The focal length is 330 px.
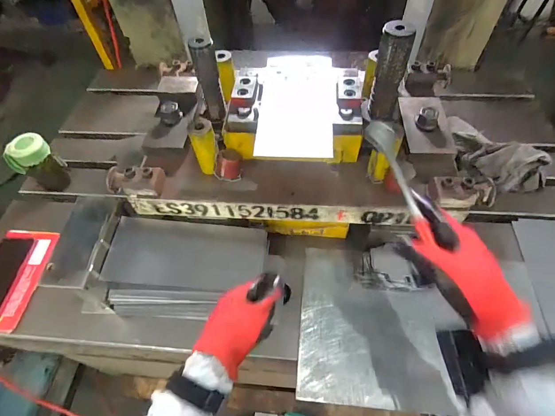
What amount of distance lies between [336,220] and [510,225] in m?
0.38

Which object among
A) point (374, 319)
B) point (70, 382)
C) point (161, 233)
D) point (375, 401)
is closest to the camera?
point (375, 401)

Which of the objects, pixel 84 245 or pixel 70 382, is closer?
pixel 84 245

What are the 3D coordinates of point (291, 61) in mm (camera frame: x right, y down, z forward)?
(28, -291, 656)

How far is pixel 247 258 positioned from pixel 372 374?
0.33m

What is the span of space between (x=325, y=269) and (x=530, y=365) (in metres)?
0.36

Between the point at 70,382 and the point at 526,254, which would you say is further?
the point at 70,382

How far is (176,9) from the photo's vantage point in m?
0.90

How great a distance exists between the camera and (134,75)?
1.25 meters

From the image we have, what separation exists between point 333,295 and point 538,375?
13.00 inches

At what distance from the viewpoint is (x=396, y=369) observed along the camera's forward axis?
518 millimetres

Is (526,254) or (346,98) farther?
(526,254)

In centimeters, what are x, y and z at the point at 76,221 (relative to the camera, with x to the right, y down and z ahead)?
(-32.5, 2.3, 53.6)

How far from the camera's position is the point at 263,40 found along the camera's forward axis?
7.203 feet

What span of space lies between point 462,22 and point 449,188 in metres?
0.62

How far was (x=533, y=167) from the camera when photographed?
2.244ft

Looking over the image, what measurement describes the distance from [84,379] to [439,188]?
165.8 centimetres

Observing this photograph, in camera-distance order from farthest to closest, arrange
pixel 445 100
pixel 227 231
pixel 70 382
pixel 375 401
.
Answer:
pixel 70 382 → pixel 445 100 → pixel 227 231 → pixel 375 401

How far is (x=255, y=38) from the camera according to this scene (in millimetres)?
2200

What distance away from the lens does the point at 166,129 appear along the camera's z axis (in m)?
0.64

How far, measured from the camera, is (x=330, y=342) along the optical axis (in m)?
0.55

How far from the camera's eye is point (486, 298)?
0.32 m

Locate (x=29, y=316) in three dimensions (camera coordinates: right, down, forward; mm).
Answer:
(-455, 200, 608)
